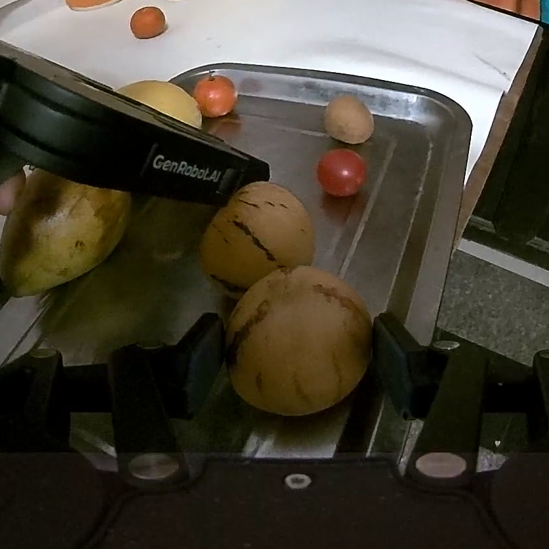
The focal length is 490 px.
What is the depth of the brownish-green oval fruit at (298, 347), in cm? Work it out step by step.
Actual size ≈ 4.2 cm
Opposite edges: (297, 267), (300, 415)
Apparent size = √((300 - 297)² + (415 - 267)²) = 148 px
Distance from the camera = focal length · actual size / apparent size = 490 · 4.2 / 148 = 13.9 cm
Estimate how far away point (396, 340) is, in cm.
11.5
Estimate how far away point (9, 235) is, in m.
0.185
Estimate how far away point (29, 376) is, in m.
0.076
